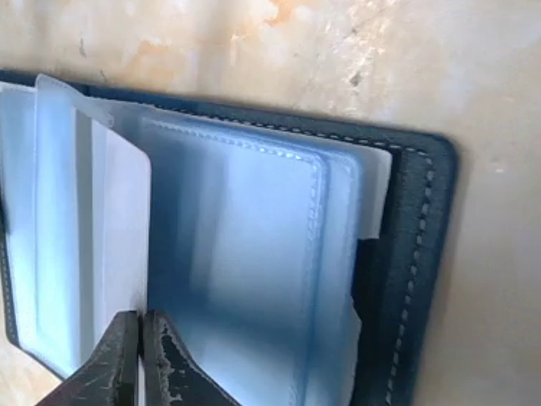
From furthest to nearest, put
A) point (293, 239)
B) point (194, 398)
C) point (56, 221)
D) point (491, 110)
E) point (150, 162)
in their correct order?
point (56, 221) > point (150, 162) > point (293, 239) > point (491, 110) > point (194, 398)

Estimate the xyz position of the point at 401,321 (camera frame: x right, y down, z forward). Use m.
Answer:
(0.025, 0.023, 0.125)

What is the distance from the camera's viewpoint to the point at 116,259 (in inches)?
6.50

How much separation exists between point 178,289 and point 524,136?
0.086m

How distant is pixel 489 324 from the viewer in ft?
0.383

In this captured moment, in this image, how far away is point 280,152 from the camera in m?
0.130

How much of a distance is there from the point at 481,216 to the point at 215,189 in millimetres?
56

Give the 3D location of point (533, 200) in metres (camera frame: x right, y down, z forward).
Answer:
(0.041, 0.000, 0.109)

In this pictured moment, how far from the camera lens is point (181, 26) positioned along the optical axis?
0.488 ft

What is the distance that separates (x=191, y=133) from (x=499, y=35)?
0.067 m

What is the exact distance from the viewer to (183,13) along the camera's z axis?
0.485 feet

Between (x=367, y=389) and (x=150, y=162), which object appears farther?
(x=150, y=162)

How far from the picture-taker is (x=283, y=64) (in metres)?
0.133

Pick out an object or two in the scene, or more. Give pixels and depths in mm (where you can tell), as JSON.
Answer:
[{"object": "pale credit card", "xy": [120, 211], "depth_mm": 160}, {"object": "clear sleeve", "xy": [48, 218]}]

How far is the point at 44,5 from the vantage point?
18.1 centimetres

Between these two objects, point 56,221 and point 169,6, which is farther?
point 56,221

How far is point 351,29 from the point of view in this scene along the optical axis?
0.123 meters

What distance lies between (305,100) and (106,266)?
0.075 m
